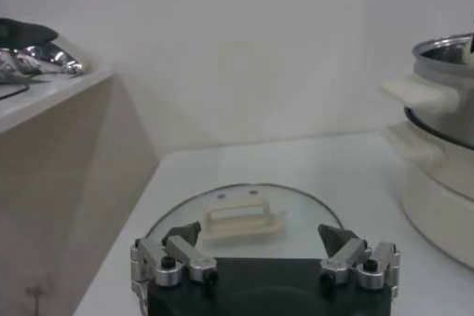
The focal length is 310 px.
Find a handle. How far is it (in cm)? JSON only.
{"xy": [428, 97], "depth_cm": 28.6}
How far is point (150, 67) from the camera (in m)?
0.64
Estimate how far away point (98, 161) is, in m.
0.74
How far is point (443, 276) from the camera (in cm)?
33.4
